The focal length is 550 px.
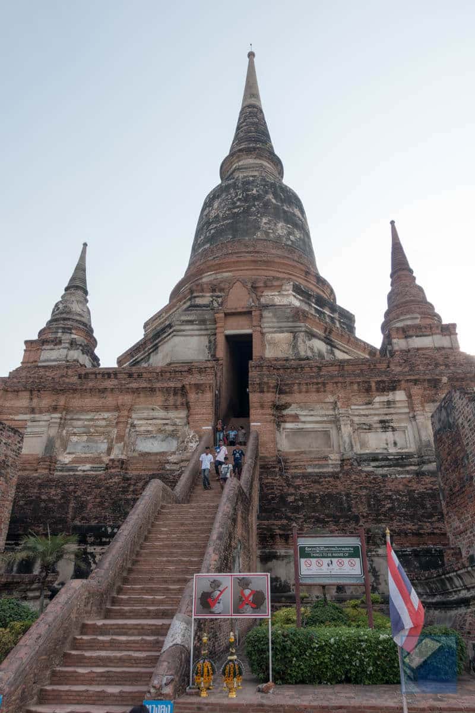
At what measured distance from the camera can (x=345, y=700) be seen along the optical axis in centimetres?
601

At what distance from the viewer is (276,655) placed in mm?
7051

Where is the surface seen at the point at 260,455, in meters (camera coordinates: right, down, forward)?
(0.62, 2.70, 15.05)

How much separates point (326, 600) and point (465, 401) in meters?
4.38

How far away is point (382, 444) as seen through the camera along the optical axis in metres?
15.4

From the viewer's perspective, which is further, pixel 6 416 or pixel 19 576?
pixel 6 416

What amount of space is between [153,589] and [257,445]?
661 centimetres

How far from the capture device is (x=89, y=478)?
15.3 meters

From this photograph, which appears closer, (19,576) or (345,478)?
(19,576)

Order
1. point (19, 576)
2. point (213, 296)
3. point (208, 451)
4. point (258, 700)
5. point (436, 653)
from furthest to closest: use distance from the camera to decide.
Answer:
point (213, 296) > point (208, 451) > point (19, 576) > point (436, 653) > point (258, 700)

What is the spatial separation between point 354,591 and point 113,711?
22.9 ft

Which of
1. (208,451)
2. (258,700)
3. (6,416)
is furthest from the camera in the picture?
(6,416)

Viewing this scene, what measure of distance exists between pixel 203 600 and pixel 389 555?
2.39 metres

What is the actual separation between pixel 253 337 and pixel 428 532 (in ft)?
30.8

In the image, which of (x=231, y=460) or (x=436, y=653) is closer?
(x=436, y=653)

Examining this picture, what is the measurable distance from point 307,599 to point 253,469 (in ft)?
10.3

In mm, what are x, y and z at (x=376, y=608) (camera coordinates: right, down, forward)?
(2706, 4899, 10719)

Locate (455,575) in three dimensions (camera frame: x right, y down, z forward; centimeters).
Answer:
(343, 345, 870)

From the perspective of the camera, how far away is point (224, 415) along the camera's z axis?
1845 centimetres

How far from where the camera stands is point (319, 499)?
13750 mm

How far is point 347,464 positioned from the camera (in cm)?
1490

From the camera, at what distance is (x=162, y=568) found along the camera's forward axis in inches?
363

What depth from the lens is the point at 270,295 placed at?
21984mm
